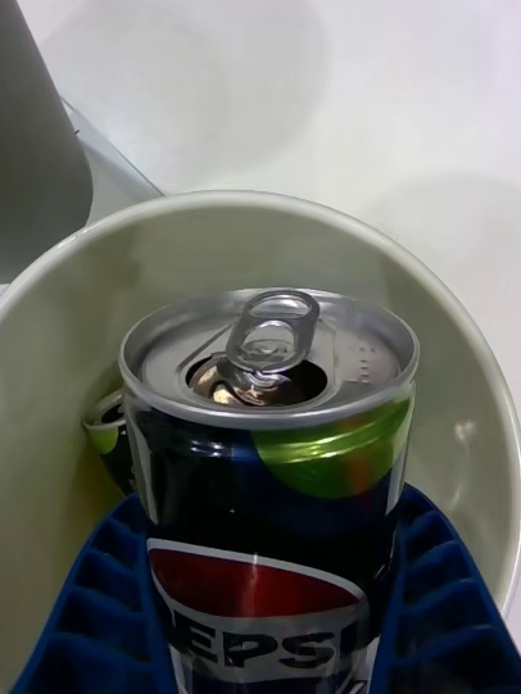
The segment joining the surface at [352, 222] and the surface at [86, 470] has a length of 19.1 centimeters.
Between the surface at [86, 470] and the surface at [406, 117], the one that lies farther from the camera is the surface at [406, 117].
The z-distance from the camera to the surface at [352, 222] is 19.3 centimeters.
The surface at [517, 289] has a depth from the camera of 42.1 centimeters.
The surface at [78, 466] sits 26.9 centimeters from the camera.
The distance between the lens and the surface at [46, 101] is 29.7 centimeters.
Looking through the camera, the surface at [467, 212] is about 43.1 centimeters away.
